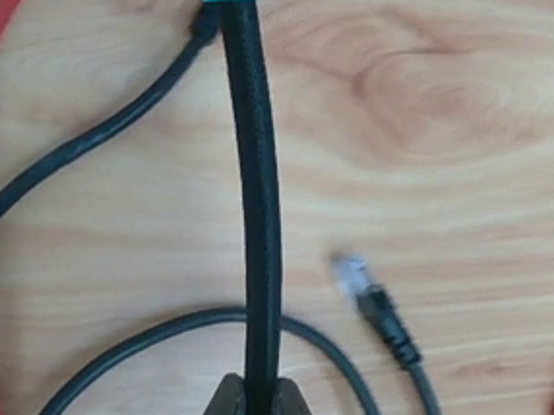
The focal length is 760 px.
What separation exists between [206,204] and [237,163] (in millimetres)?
17

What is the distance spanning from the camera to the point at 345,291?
0.872 feet

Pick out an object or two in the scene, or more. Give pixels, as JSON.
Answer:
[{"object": "thick black cable", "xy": [256, 210]}]

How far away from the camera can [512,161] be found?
30.1 cm

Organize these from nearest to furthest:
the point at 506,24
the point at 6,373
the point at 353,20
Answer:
the point at 6,373 < the point at 353,20 < the point at 506,24

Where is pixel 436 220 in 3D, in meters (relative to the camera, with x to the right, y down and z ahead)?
(0.060, 0.005, 0.285)

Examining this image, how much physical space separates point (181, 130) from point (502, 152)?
130 millimetres

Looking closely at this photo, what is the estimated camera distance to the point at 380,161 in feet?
0.91

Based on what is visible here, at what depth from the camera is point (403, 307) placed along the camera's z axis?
0.906 ft

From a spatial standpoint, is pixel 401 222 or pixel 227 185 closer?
pixel 227 185

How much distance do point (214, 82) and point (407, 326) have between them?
0.11 m

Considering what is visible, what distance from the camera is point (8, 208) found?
0.22m

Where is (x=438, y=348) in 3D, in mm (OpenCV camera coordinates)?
(61, 53, 281)

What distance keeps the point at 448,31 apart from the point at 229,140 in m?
0.10

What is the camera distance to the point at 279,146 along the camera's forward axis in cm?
26.1

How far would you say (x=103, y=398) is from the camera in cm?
22.9

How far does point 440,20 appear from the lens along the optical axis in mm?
291

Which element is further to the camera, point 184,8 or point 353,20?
point 353,20
